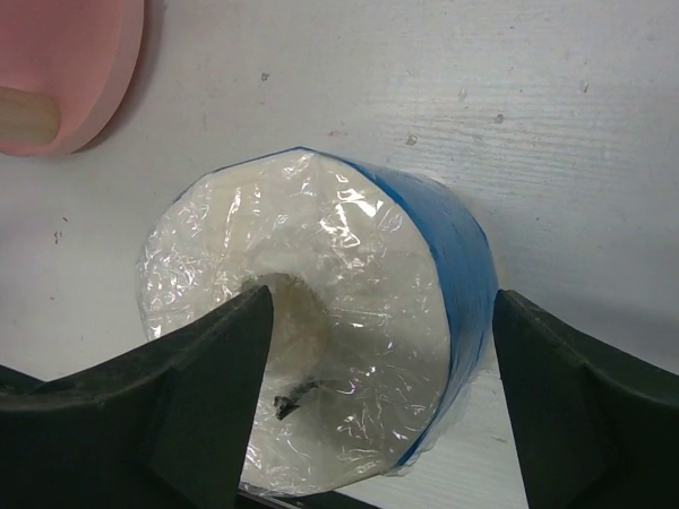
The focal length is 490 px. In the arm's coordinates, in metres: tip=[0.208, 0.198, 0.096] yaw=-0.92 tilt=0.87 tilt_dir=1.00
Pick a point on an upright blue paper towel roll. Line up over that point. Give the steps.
Upright blue paper towel roll: pixel (352, 233)
Spot straight below the gripper: (381, 297)
Gap right in the picture ≈ -0.003 m
Gap up in the picture ≈ 0.020 m
Picture right, in the arm's axes = (cos(yaw), sin(yaw)) = (cos(-0.92), sin(-0.92)) = (0.606, -0.796)
Picture up, in the arm's axes = (-sin(yaw), cos(yaw)) = (0.796, 0.606)
Move = gap right × picture right + gap up × picture up = -0.003 × (0.606, -0.796) + 0.020 × (0.796, 0.606) = (0.014, 0.015) m
New position = tip + move = (0.208, 0.198) + (0.014, 0.015) = (0.222, 0.213) m
Distance to move = √(0.014² + 0.015²) = 0.021 m
Lined up already (within 0.02 m)? 0.021 ≥ 0.02, so no
